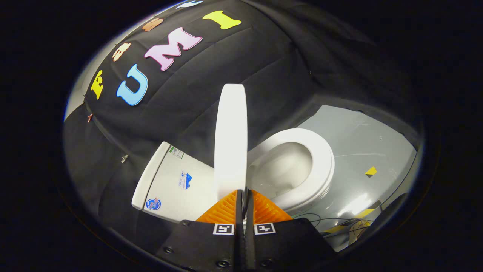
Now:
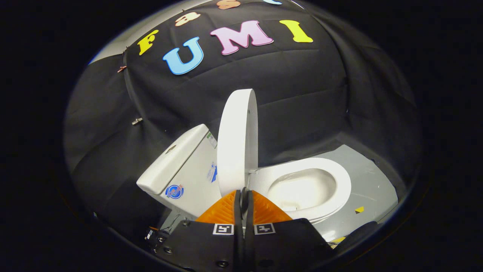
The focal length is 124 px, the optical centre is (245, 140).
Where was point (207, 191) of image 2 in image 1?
[183, 197]
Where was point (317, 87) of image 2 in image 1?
[264, 61]
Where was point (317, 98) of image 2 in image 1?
[269, 72]
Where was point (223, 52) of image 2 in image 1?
[162, 68]
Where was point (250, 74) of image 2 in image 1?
[194, 78]
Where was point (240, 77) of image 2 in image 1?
[187, 84]
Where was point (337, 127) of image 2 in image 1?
[308, 92]
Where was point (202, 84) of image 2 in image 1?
[159, 103]
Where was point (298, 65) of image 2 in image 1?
[234, 49]
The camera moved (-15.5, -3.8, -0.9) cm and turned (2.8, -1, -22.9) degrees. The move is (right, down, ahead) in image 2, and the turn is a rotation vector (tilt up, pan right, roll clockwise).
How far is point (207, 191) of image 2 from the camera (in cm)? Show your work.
Match in image 1: (183, 197)
Lens distortion: too large to triangulate
Depth ≈ 34.4 cm
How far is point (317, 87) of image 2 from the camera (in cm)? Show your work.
Match in image 1: (264, 61)
Lens distortion: too large to triangulate
Depth ≈ 70.3 cm
